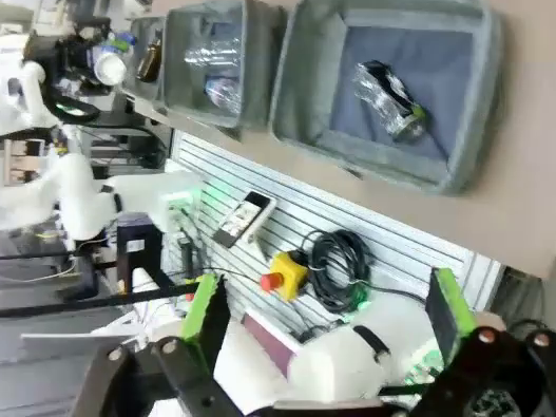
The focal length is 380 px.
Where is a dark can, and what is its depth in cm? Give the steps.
Pixel: (389, 100)
Endpoints: (359, 63), (419, 137)
Size in pixels = sqrt((419 - 359)^2 + (137 - 63)^2) = 95 px
True size ≈ 12.1 cm
Depth = focal length * true size / size in pixels = 380 * 12.1 / 95 = 48.4 cm
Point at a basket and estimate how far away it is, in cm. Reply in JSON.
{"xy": [301, 69], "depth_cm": 55.3}
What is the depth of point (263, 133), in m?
0.69
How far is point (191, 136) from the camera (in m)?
1.12
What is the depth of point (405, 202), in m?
0.50
